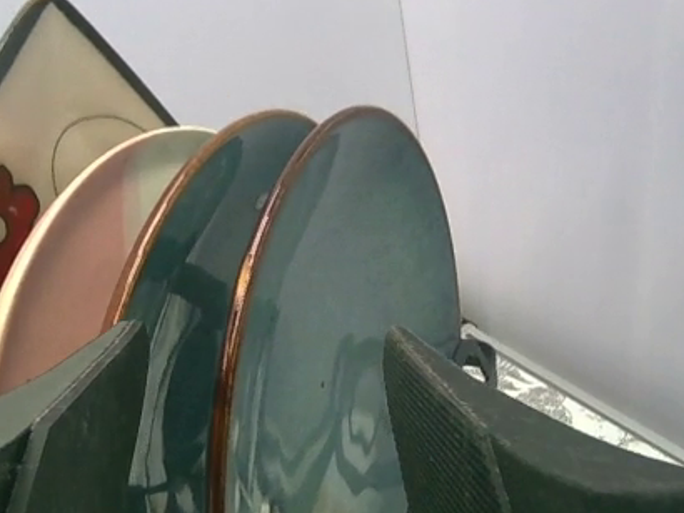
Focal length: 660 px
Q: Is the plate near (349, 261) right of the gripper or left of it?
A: Right.
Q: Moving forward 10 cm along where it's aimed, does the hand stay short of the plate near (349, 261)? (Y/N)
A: N.
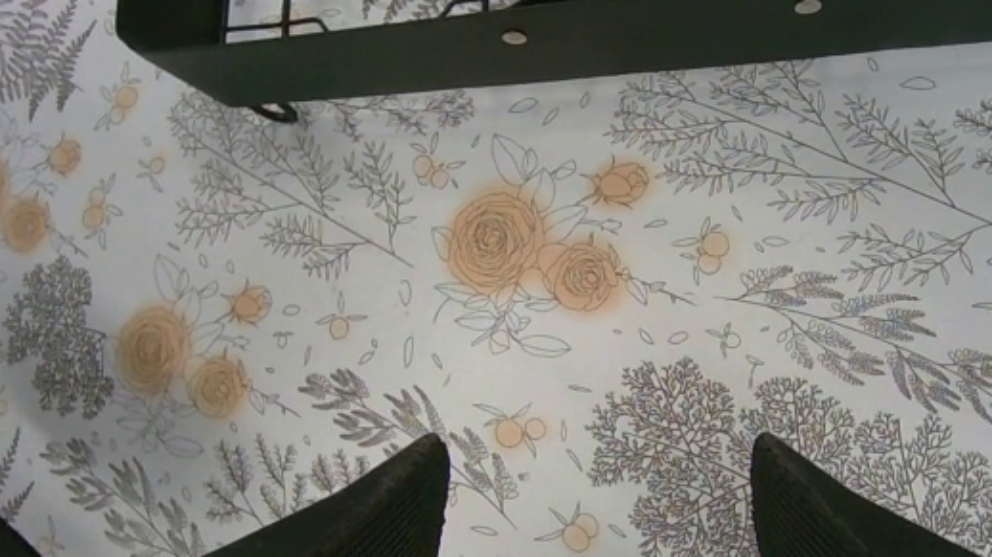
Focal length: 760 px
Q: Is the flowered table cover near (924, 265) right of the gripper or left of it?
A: Right.
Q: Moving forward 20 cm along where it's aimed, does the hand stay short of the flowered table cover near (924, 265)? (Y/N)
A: N.
